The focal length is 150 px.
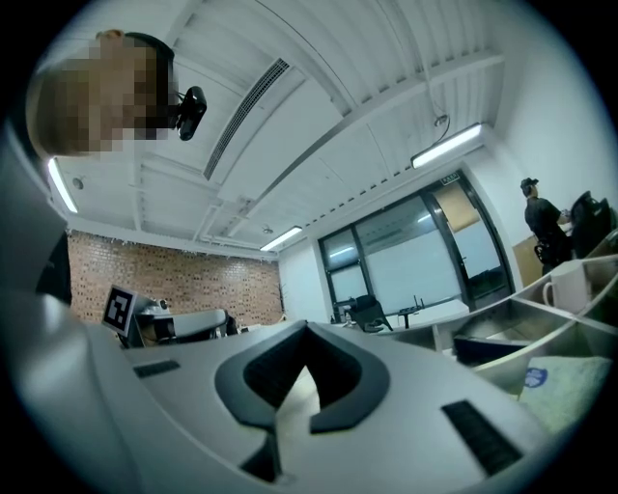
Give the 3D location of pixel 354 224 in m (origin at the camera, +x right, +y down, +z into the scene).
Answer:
(1.060, -0.513, 3.344)

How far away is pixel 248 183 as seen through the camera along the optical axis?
165.2 centimetres

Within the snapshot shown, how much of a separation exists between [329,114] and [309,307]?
3476 mm

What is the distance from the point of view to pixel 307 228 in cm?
360.6

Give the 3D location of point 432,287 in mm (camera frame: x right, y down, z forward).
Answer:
(2211, 746, 2139)

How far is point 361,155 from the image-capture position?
1.935 meters

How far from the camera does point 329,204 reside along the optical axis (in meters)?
2.960

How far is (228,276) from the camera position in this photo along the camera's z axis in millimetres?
3262

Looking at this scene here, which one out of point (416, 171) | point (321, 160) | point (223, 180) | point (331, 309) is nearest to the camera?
point (223, 180)

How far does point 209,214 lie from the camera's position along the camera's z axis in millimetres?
2354

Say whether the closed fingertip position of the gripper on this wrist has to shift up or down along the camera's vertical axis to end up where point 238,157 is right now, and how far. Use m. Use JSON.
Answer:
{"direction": "up", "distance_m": 0.983}

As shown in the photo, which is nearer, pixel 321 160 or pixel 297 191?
pixel 321 160

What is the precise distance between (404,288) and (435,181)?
2.269m

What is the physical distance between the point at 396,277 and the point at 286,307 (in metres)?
2.826

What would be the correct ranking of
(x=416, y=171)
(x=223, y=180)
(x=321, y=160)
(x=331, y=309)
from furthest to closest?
(x=331, y=309) > (x=416, y=171) > (x=321, y=160) > (x=223, y=180)

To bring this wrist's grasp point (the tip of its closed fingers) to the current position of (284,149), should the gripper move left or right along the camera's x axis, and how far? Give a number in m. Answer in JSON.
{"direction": "left", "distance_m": 0.255}

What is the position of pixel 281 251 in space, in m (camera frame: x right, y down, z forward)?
(-0.841, 0.159, 4.241)

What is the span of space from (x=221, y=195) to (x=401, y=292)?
340.5 centimetres

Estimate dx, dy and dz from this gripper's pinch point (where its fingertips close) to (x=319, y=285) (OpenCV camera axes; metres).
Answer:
(0.214, 0.838, 3.135)

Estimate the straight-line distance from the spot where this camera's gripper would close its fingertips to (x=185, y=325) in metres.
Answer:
0.154

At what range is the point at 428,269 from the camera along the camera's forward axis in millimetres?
2236

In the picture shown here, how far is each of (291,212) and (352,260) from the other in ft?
5.580

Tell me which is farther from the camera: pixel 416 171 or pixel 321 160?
pixel 416 171

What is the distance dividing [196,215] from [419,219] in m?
4.295

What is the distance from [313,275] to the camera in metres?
3.379

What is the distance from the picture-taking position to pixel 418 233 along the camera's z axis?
2.447m

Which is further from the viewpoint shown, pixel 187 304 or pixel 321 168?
pixel 187 304
